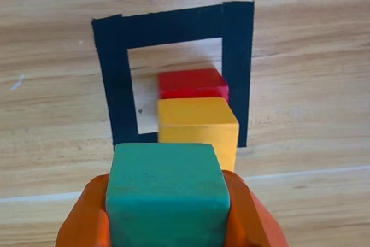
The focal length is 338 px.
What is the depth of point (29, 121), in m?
0.25
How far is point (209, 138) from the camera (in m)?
0.17
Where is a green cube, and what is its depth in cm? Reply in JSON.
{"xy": [166, 203], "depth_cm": 11.0}
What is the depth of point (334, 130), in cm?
25.1
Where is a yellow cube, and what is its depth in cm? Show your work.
Position in the image: (198, 130)
Edge pixels: (159, 134), (237, 134)
Size in pixels = 237 - 159 = 78 px
Physical size ≈ 3.9 cm
Distance = focal length × physical size / size in pixels = 338 × 3.9 / 78 = 16.9 cm
